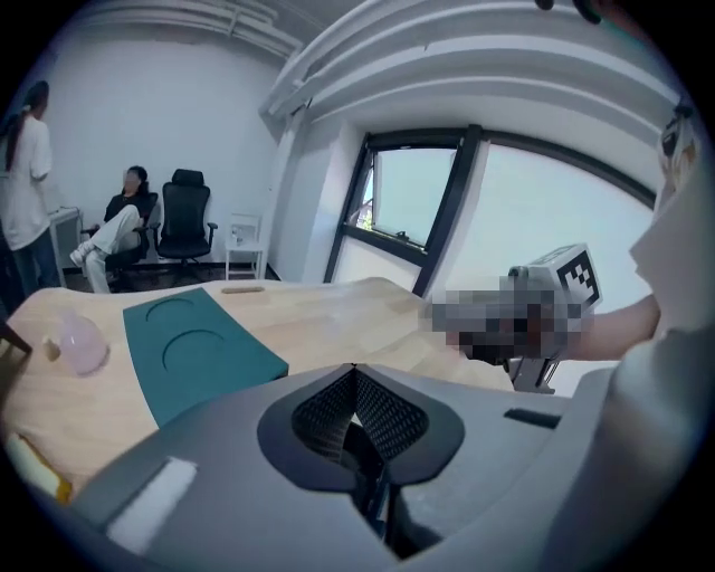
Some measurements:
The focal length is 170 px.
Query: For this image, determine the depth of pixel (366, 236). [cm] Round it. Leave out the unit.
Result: 136
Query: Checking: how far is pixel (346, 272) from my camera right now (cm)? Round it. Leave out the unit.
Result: 162
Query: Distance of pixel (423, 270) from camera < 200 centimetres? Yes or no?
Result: Yes.
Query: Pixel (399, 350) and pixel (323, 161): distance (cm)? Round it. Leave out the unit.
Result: 157
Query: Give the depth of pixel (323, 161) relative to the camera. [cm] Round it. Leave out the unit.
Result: 128
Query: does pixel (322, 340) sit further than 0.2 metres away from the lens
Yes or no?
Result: Yes.
